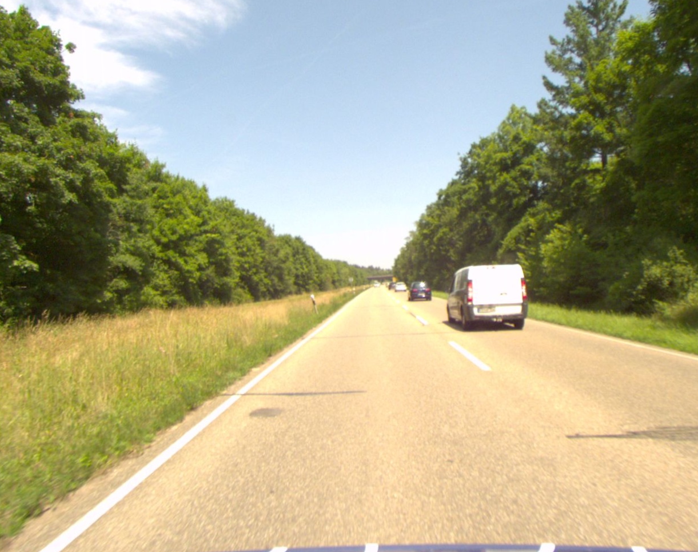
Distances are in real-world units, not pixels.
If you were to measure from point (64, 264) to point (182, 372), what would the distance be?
67.7 ft

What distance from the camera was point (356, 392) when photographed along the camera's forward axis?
7885mm

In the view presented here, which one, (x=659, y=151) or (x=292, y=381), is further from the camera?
(x=659, y=151)

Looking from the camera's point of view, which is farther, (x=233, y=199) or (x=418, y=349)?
(x=233, y=199)

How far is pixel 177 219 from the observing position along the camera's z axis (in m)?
44.5

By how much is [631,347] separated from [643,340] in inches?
11.8

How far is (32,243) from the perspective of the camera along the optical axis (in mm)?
27399

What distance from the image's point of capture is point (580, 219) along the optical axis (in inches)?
1232

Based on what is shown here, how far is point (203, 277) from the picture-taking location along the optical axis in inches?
2040

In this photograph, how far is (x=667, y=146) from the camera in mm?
18771

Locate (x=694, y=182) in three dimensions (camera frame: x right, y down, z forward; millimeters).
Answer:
(13307, -3556, 19467)

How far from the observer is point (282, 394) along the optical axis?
787cm

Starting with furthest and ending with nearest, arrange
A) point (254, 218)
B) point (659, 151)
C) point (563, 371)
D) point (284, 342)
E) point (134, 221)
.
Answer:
point (254, 218), point (134, 221), point (659, 151), point (284, 342), point (563, 371)

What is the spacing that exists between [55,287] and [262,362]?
19214mm

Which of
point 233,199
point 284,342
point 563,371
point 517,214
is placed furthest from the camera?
point 233,199

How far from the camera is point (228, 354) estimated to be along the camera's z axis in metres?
12.7

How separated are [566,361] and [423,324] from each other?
972 centimetres

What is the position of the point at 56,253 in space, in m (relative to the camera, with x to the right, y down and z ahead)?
(-15.73, -1.18, 28.84)

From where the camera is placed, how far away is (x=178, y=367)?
1053 cm

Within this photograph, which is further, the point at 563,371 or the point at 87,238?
the point at 87,238

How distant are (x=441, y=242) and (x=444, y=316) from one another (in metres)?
51.7

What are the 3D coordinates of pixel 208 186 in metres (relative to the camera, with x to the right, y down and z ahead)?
(-15.47, -9.89, 58.63)

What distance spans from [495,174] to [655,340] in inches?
1526
